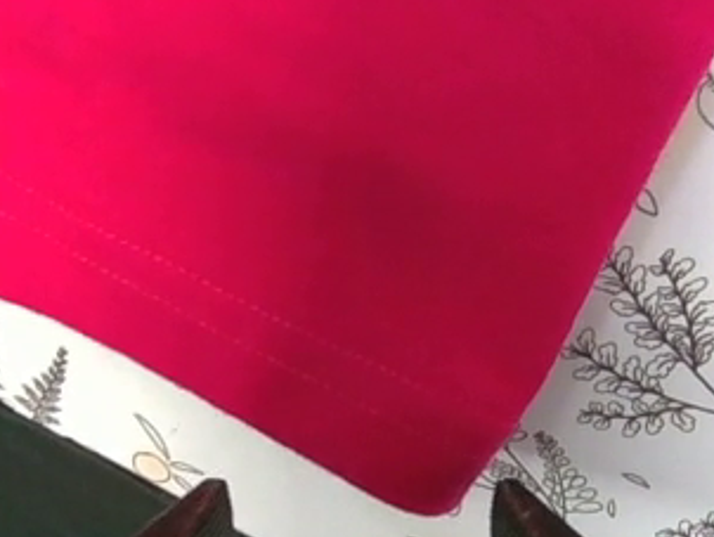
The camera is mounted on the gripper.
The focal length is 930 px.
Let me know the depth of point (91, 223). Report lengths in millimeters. ~156 mm
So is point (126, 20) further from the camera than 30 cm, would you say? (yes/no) no
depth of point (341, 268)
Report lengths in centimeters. ~14.4 cm
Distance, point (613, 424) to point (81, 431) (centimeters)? ~10.8 cm
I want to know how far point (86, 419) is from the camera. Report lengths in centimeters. ~19.0 cm
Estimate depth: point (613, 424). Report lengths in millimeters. ~151 mm
